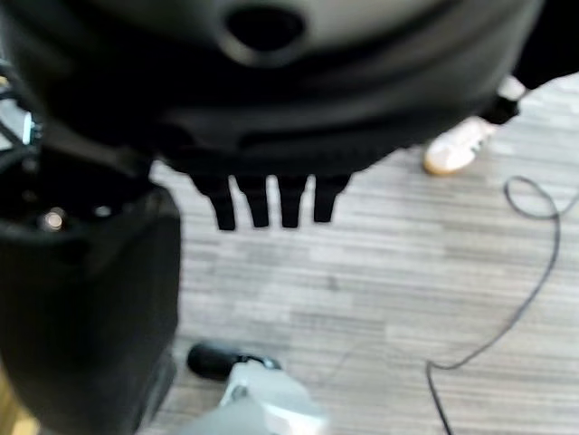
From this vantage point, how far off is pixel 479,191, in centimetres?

68

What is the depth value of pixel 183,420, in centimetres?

48

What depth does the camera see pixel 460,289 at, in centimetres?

58

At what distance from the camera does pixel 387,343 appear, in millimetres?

540

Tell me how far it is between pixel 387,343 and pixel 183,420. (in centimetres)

41

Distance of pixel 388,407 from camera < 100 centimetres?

Yes.

